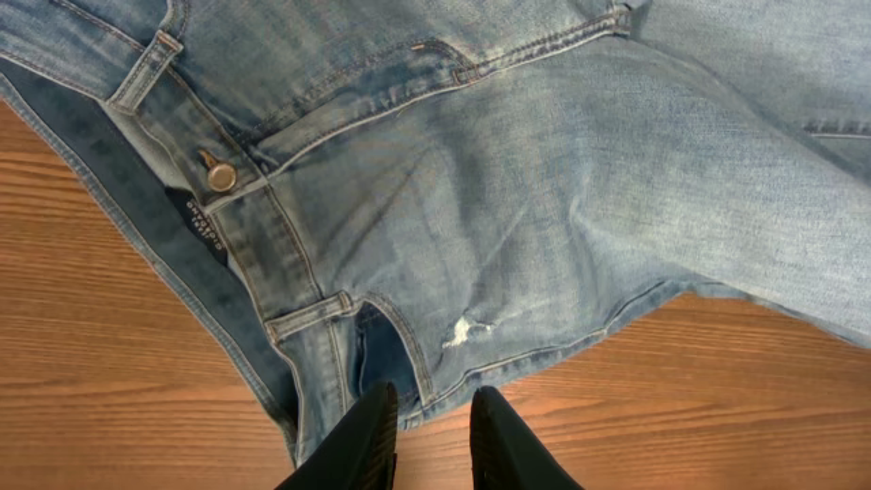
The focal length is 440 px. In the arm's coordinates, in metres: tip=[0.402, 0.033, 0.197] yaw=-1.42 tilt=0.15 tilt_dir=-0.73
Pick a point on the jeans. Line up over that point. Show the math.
Jeans: at (418, 183)
Spot straight below the gripper: (399, 188)
Offset right in the picture ≈ 0.011 m
Offset up in the picture ≈ 0.002 m
Picture right, in the arm's axes = (cos(yaw), sin(yaw)) = (cos(-1.42), sin(-1.42)) = (0.150, -0.989)
Picture up, in the arm's axes = (-sin(yaw), cos(yaw)) = (0.989, 0.150)
Move = offset right × picture right + offset up × picture up = 0.011 × (0.150, -0.989) + 0.002 × (0.989, 0.150) = (0.004, -0.011) m
Target = tip + move = (0.402, 0.033) + (0.004, -0.011) = (0.406, 0.022) m
Length of the move = √(0.004² + (-0.011)²) = 0.012 m
Lined up before moving (within 0.02 m)? 0.012 < 0.02, so yes
